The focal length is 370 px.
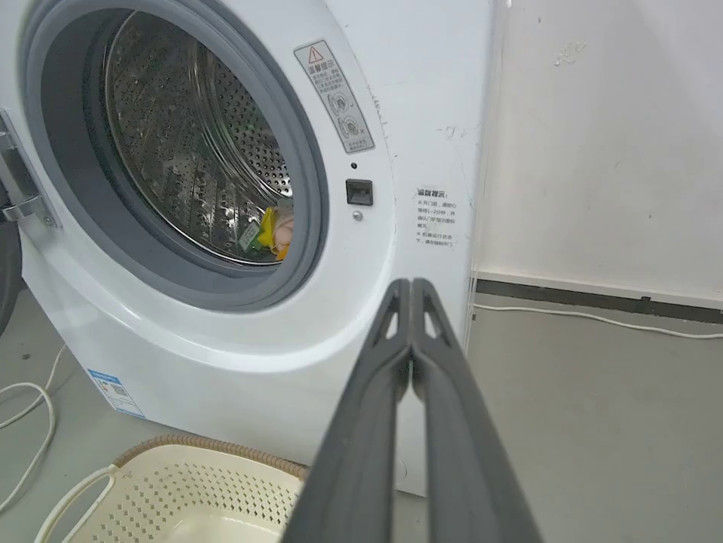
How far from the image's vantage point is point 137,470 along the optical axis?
0.501 m

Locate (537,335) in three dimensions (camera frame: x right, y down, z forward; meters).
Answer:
(0.389, 0.141, 0.781)

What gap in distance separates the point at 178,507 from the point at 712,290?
1.068m

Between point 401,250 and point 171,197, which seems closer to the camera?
point 401,250

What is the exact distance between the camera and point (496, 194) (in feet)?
2.549

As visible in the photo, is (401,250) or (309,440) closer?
(401,250)

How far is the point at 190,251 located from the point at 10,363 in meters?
0.691

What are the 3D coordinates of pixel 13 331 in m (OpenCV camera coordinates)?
(-0.854, 0.147, 0.965)

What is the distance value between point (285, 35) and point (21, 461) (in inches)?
33.00

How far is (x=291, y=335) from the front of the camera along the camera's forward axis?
1.450 ft

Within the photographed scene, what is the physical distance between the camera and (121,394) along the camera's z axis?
65.4 cm

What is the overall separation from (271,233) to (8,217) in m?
0.312

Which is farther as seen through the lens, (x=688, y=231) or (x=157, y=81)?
(x=688, y=231)

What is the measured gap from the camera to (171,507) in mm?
540

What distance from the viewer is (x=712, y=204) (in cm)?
62.6

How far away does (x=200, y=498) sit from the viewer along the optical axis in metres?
0.548

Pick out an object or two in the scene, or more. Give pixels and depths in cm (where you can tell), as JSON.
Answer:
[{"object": "white cable", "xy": [638, 326]}, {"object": "plush laundry", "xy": [273, 231], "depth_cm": 63.0}]

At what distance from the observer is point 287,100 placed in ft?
0.946
